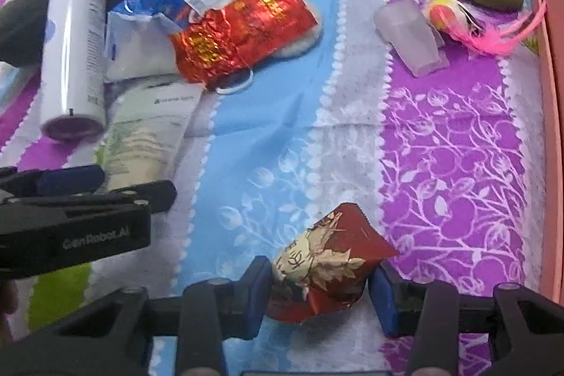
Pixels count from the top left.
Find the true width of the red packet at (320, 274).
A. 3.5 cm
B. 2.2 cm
A. 3.5 cm
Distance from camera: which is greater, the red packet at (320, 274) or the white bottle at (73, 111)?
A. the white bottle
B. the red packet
A. the white bottle
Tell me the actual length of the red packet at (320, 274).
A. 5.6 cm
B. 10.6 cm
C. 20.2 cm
A. 5.6 cm
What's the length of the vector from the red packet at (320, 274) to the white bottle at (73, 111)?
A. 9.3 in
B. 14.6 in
A. 9.3 in
